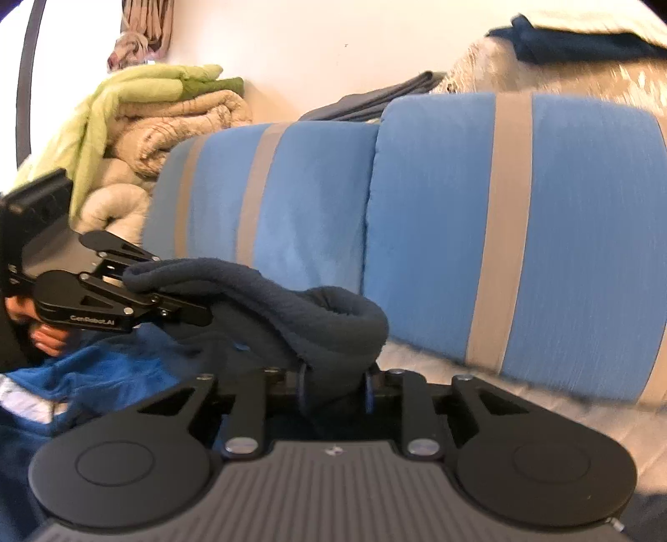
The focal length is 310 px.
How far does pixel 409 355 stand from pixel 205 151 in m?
0.515

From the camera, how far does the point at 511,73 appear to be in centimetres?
30.7

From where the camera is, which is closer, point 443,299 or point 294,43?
point 443,299

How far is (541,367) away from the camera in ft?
0.806

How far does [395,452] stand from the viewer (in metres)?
0.056

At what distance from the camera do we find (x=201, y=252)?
537 mm

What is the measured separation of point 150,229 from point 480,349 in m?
0.695

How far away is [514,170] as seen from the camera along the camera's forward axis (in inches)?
9.87

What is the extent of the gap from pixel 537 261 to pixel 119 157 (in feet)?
3.042

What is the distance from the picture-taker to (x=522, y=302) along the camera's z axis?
254mm

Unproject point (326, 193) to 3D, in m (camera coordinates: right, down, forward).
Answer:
(-0.007, -0.123, 0.411)

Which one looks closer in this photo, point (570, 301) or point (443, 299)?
point (570, 301)

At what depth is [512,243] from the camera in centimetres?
25.7

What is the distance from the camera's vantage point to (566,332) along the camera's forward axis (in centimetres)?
22.7

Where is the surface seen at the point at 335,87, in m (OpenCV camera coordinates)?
(0.012, -0.524, 0.709)

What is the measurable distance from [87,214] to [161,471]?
74.9 centimetres

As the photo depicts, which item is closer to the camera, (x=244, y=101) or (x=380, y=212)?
(x=380, y=212)

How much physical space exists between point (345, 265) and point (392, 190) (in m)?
0.117

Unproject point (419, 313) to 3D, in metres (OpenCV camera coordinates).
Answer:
(0.095, 0.032, 0.328)

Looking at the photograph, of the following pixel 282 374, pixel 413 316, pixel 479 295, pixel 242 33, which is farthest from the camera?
pixel 242 33

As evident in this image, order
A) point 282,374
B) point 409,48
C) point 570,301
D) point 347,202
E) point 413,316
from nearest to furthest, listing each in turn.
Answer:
1. point 282,374
2. point 570,301
3. point 413,316
4. point 347,202
5. point 409,48

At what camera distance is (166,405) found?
0.071 metres

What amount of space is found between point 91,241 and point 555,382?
0.451 m
